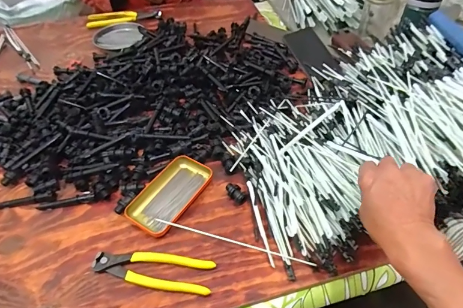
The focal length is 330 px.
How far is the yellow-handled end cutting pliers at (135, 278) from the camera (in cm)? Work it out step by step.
Edge pixels: (91, 268), (208, 288)
Real size across the line of sight ≈ 16.3 cm
Size in the image = √((208 − 91)² + (288 − 268)²) = 119 px
Distance from the camera = focal length × real size / size in the image = 330 × 16.3 / 119 = 45.2 cm
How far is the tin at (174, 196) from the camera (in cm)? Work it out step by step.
Edge pixels: (197, 161), (139, 227)
Real size across the line of sight ≈ 14.3 cm
Size in the image = √((197 − 139)² + (227 − 161)²) = 88 px
Distance from the camera = focal length × real size / size in the image = 330 × 14.3 / 88 = 53.6 cm
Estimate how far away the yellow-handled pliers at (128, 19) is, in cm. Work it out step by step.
Edge pixels: (85, 23), (161, 11)
Real size across the line of sight ≈ 21.9 cm
Size in the image = √((161 − 85)² + (23 − 11)²) = 77 px
Distance from the camera = focal length × real size / size in the image = 330 × 21.9 / 77 = 93.9 cm
